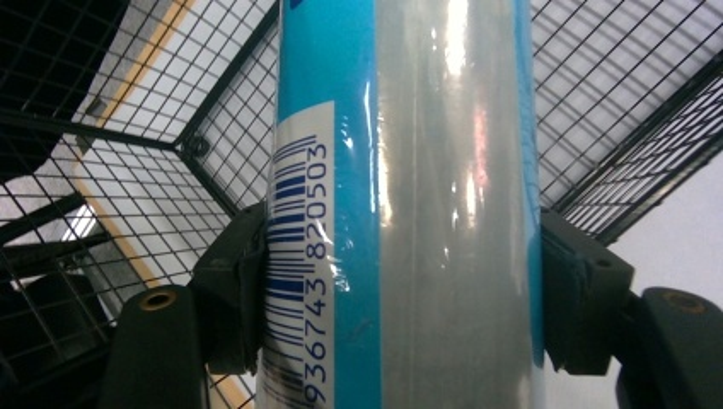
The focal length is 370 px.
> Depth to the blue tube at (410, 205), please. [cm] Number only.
4.9
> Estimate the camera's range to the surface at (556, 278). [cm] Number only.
6.6
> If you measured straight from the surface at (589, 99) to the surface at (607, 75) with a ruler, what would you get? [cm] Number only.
1.3
